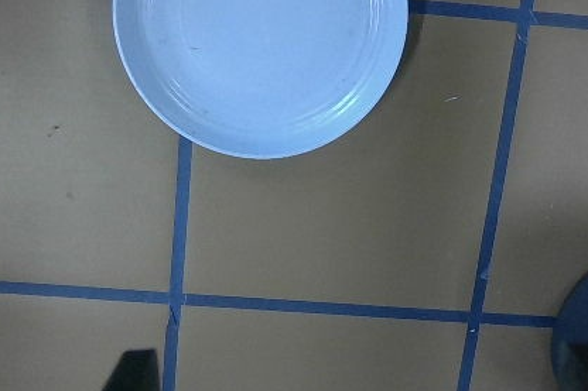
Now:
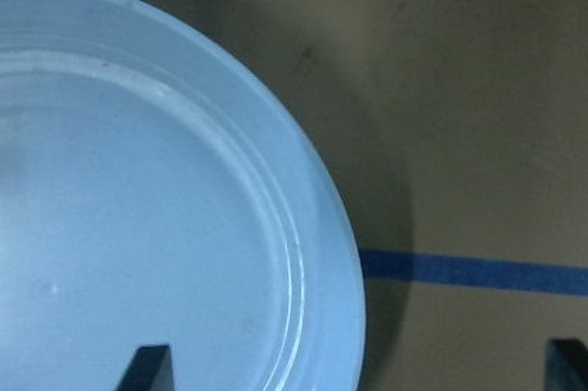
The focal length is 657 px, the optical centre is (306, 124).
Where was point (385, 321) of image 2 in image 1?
[412, 34]
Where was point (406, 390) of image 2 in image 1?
[421, 69]
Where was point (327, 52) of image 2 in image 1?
out of view
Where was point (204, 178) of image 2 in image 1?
out of view
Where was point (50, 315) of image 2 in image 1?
[260, 29]
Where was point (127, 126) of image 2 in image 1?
out of view
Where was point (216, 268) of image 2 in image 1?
[338, 4]
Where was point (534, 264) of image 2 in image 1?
[480, 5]
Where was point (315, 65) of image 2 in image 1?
out of view
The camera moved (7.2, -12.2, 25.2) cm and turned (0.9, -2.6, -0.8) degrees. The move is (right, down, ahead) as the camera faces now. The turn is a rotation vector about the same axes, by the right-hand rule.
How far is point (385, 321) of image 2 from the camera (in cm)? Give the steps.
Match in image 1: (412, 34)
Lens distortion: small
With the camera's turn undone = (412, 34) rotated by (-0.9, 2.6, 0.8) degrees = (444, 45)
Parallax in y = 45 - 321 = -276 px
Pixels from centre = 45 - 124 = -79 px
Depth = (focal length × move down - pixels from centre × move ahead) / parallax = (657 × (-12.2) - (-79) × 25.2) / (-276) = (-8015.4 - (-1990.8)) / (-276) = -6024.6 / (-276) = 21.8 cm
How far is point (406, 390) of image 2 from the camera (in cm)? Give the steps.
Match in image 1: (421, 69)
Lens distortion: small
With the camera's turn undone = (421, 69) rotated by (-0.9, 2.6, 0.8) degrees = (453, 81)
Parallax in y = 81 - 390 = -309 px
Pixels from centre = 81 - 124 = -43 px
Depth = (focal length × move down - pixels from centre × move ahead) / parallax = (657 × (-12.2) - (-43) × 25.2) / (-309) = (-8015.4 - (-1083.6)) / (-309) = -6931.8 / (-309) = 22.4 cm
